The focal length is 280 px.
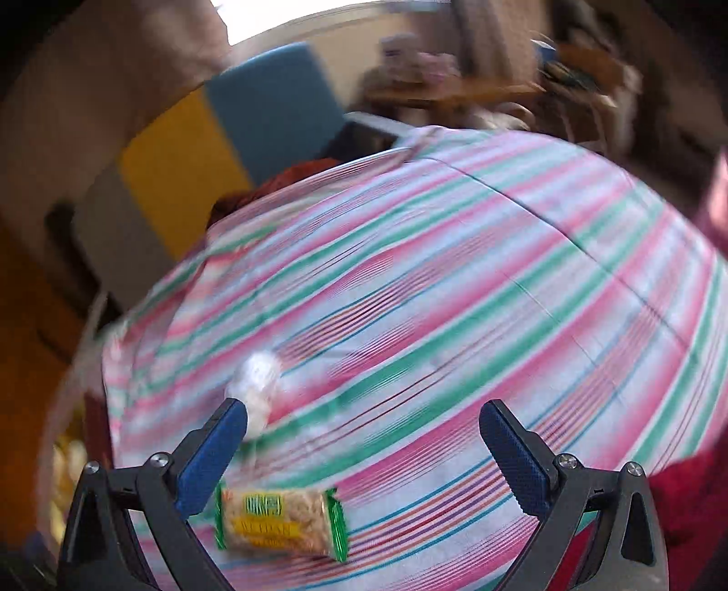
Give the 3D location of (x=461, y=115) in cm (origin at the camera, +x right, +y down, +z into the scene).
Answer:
(29.2, -60.0, 62.9)

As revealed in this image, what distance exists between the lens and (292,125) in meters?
0.691

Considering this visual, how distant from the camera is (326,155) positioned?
77.7 centimetres

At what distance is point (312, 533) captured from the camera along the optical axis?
136mm

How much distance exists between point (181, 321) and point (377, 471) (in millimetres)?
316

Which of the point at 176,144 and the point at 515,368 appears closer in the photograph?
the point at 515,368

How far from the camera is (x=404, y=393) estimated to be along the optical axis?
19.8cm

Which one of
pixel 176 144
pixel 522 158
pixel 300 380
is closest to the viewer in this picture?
pixel 300 380

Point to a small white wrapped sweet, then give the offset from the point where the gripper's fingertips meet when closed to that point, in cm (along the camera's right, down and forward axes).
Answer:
(257, 387), offset (-8.1, 1.6, 6.9)

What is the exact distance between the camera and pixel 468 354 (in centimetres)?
19.9

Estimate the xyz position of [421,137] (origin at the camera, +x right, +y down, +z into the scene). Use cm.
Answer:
(12.0, -36.5, 47.1)

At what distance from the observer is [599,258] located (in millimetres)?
201

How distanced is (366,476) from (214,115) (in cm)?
96.0

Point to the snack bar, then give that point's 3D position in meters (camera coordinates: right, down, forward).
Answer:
(280, 523), at (-0.054, 0.136, 0.143)

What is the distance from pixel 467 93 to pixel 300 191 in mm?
622

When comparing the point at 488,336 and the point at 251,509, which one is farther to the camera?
the point at 488,336

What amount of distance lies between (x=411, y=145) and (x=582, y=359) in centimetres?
48.6

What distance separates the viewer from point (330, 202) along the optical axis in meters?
0.387

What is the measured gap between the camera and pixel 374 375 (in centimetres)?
21.5
